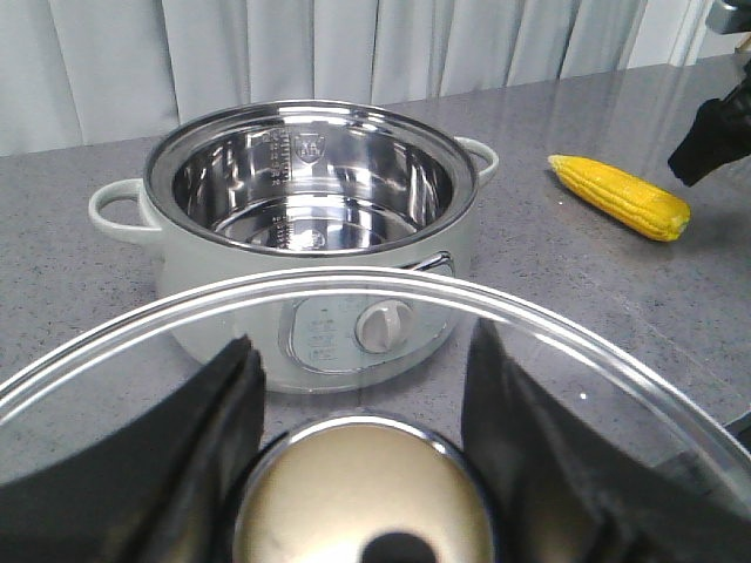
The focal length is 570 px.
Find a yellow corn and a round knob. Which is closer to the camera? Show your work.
Yellow corn: pixel (642, 205), depth ≈ 59.4 cm
Round knob: pixel (384, 323), depth ≈ 35.7 cm
Compare the depths: 35.7 < 59.4
Closer: round knob
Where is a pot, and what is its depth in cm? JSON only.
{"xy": [259, 188], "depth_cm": 51.3}
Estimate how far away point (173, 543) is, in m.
0.073
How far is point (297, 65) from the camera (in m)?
0.794
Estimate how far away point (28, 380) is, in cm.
14.4
